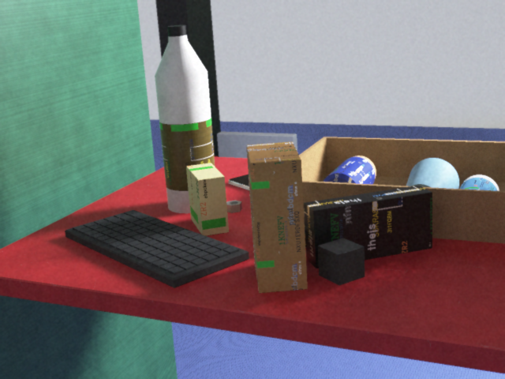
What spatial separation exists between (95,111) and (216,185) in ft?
1.593

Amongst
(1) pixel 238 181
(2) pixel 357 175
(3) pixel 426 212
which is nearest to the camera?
(3) pixel 426 212

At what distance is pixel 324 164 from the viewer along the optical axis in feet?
4.670

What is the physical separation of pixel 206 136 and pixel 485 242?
48.2 centimetres

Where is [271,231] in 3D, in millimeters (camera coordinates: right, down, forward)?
(24, 52, 920)

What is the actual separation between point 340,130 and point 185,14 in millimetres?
2292

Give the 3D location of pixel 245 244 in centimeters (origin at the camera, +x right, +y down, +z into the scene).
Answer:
(-1.0, 8.2, 111.3)

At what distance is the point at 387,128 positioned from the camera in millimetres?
5677

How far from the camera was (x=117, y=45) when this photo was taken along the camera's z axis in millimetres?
1574

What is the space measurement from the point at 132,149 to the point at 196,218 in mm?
514

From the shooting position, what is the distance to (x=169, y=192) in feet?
4.213

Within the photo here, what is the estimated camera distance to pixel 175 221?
4.061ft

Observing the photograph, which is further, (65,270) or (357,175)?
(357,175)

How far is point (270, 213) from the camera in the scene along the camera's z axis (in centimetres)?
91.3

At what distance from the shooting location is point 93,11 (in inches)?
58.84

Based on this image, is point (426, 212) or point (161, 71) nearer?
point (426, 212)

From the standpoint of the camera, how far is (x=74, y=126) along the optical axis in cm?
146.2
